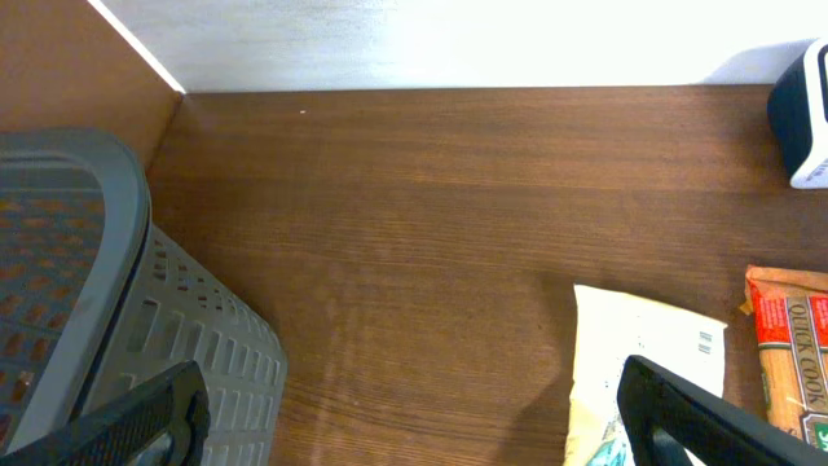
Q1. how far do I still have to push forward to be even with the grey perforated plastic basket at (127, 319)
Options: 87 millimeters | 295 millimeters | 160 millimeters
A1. 87 millimeters

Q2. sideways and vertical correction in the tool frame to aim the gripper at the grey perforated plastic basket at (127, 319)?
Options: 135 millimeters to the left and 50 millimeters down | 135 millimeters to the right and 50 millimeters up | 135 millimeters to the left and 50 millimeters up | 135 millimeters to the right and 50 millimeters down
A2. 135 millimeters to the left and 50 millimeters down

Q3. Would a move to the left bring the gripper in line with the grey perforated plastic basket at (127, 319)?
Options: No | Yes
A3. Yes

